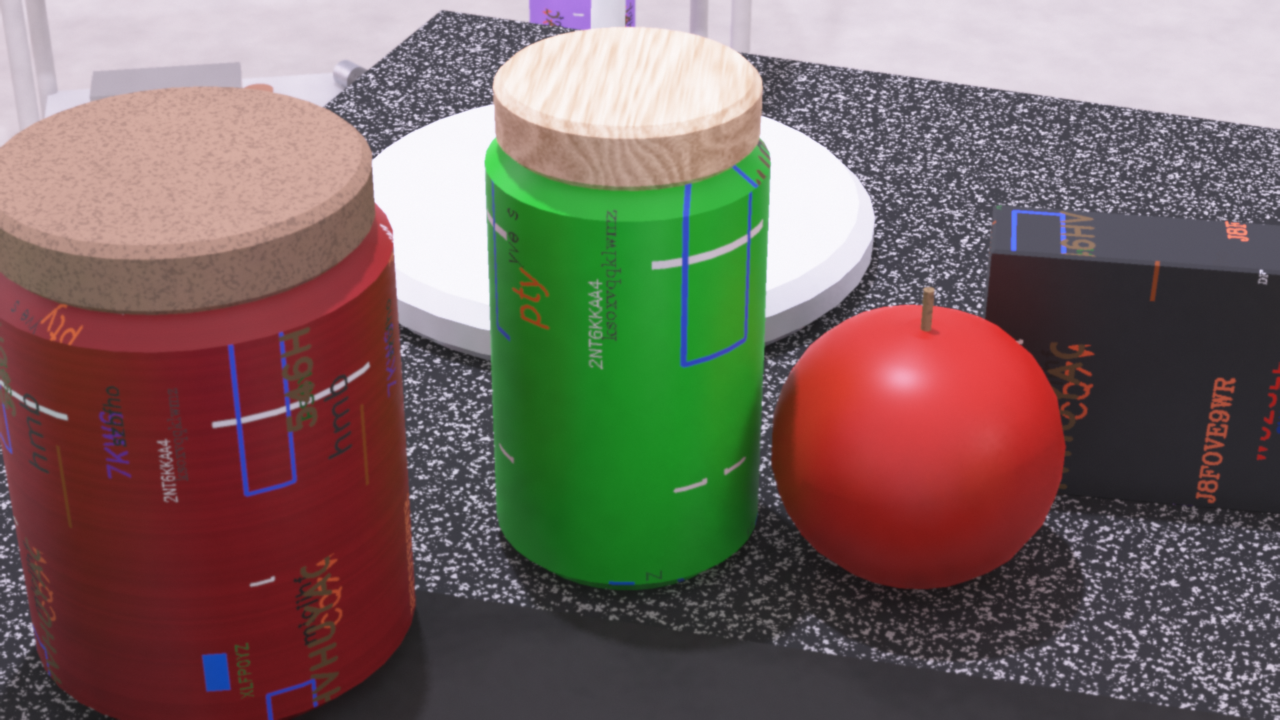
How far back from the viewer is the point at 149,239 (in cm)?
40.2

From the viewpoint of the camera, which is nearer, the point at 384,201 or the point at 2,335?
the point at 2,335

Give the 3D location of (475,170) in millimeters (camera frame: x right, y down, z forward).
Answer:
(-51, -59, 668)

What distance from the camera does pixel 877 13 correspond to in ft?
8.155

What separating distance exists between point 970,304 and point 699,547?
0.165 metres

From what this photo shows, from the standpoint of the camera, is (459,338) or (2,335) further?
(459,338)

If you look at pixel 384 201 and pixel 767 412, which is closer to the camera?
pixel 767 412

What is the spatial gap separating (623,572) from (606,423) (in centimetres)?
4.1

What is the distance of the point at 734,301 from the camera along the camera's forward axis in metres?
0.476

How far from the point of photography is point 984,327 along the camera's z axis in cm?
49.6

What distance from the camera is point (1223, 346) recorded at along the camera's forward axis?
0.517 meters

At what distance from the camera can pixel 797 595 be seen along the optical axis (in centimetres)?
50.9

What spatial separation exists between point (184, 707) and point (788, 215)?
10.40 inches

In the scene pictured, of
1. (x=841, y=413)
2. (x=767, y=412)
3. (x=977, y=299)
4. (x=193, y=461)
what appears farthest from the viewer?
(x=977, y=299)

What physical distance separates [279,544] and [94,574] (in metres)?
0.038

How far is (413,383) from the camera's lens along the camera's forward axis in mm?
592

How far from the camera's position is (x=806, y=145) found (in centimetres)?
68.5

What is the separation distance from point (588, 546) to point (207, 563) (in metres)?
0.100

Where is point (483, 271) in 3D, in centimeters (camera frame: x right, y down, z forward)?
(-4.4, -2.5, 61.0)

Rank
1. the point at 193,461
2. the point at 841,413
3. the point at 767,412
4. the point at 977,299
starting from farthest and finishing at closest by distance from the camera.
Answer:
the point at 977,299, the point at 767,412, the point at 841,413, the point at 193,461

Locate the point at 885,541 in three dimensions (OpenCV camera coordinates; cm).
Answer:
(5.5, 4.1, 48.2)

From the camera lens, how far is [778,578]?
515 millimetres

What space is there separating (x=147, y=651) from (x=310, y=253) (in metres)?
0.094
